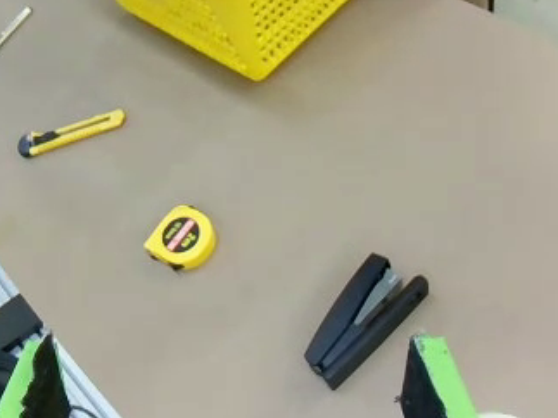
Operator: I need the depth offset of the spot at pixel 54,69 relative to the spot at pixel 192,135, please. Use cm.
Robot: approx. 11.5 cm
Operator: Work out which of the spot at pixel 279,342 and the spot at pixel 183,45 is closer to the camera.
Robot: the spot at pixel 279,342
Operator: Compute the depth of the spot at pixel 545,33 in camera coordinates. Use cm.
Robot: approx. 180.5 cm
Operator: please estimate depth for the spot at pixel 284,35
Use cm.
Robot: approx. 67.3 cm
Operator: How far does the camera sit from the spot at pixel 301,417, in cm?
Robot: approx. 51.6 cm
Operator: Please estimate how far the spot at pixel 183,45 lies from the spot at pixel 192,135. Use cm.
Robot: approx. 14.9 cm
